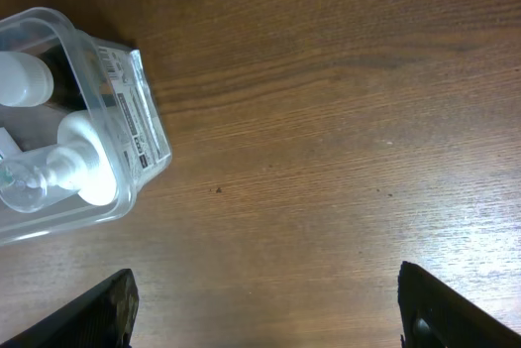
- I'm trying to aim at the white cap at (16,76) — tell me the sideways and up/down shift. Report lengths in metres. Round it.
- 0.13 metres left / 0.04 metres up
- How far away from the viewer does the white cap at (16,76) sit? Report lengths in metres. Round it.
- 0.18 metres
